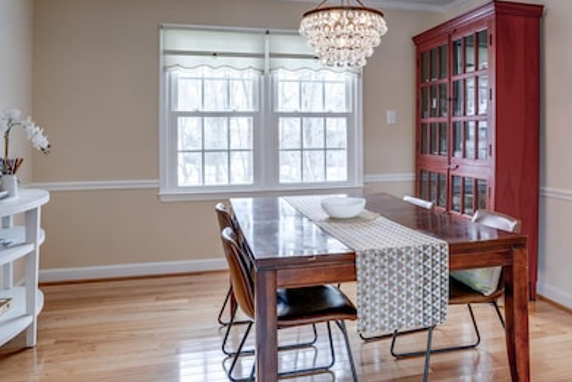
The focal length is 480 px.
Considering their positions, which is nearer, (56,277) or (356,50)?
(356,50)

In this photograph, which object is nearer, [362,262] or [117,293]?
[362,262]

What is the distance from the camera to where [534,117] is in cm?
320

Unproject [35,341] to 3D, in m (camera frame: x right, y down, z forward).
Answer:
(-1.42, 0.85, 3.02)

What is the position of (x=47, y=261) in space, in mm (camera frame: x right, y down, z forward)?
(-1915, 551, 4192)

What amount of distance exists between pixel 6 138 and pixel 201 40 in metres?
1.72

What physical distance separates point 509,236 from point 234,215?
141 centimetres

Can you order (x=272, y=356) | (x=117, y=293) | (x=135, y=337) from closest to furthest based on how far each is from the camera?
(x=272, y=356), (x=135, y=337), (x=117, y=293)

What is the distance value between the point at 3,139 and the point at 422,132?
3.35m

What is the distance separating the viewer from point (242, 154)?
14.3ft

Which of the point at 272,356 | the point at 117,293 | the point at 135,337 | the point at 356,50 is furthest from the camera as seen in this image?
the point at 117,293

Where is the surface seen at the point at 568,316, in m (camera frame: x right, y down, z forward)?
(1.87, 0.83, 3.04)

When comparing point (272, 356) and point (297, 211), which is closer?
point (272, 356)

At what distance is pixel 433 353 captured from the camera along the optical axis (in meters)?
2.64

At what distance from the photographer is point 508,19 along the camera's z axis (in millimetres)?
3092

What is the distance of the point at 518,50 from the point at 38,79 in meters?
3.72

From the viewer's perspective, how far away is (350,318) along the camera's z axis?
2015 mm

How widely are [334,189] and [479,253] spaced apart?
259 cm

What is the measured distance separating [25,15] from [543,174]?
13.5 ft

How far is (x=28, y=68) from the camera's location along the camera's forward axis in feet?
12.9

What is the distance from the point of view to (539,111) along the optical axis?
3231 millimetres

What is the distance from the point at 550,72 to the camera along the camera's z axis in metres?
3.12

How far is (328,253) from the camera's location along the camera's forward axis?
181 centimetres
